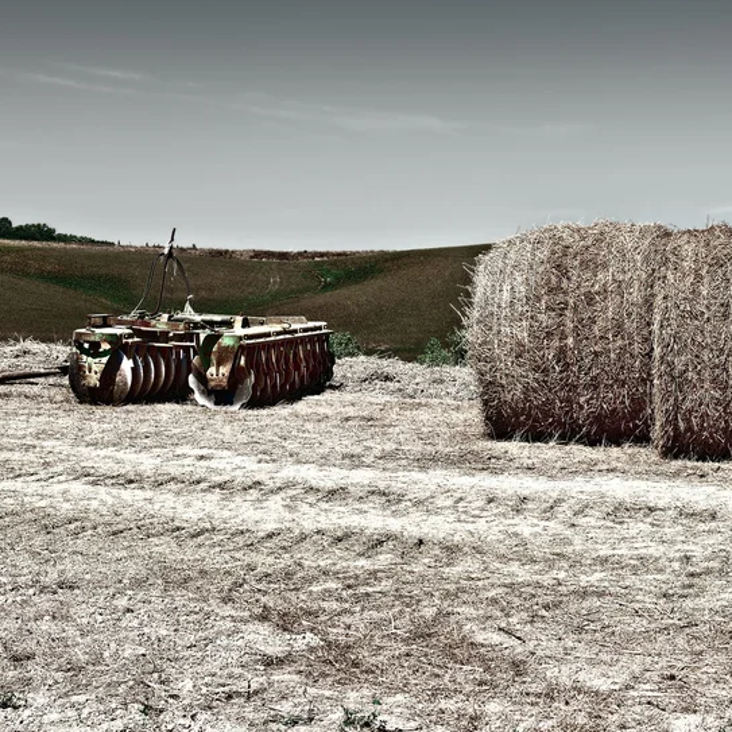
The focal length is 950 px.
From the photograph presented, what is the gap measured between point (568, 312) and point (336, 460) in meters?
2.59

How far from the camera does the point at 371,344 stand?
23.6 m

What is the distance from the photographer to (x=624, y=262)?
8859 millimetres

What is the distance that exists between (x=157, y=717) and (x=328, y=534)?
248 cm

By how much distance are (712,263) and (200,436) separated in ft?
16.9

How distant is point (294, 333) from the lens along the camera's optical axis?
13435 millimetres

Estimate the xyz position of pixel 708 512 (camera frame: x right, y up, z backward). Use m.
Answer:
(2.39, -1.03, -6.67)

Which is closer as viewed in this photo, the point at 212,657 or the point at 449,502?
the point at 212,657

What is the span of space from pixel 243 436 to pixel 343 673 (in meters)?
5.76

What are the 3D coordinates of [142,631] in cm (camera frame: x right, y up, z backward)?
(-103, -122, -438)

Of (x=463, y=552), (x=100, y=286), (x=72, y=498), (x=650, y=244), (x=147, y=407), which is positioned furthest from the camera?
(x=100, y=286)

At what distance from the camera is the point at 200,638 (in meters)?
4.31

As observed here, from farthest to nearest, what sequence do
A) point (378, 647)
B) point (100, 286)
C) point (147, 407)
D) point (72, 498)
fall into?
point (100, 286) > point (147, 407) > point (72, 498) > point (378, 647)

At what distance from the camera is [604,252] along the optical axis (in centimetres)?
896

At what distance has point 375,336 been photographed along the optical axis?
2526 cm

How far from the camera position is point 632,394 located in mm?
8917

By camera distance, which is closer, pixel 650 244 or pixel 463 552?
pixel 463 552

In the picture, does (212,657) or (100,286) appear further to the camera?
(100,286)

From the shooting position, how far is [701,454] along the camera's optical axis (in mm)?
8794

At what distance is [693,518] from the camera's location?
257 inches

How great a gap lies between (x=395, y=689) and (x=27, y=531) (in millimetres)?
3110

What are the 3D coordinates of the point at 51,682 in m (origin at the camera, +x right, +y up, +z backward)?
(-1.27, -1.28, -3.85)

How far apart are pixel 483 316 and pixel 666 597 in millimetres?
4637
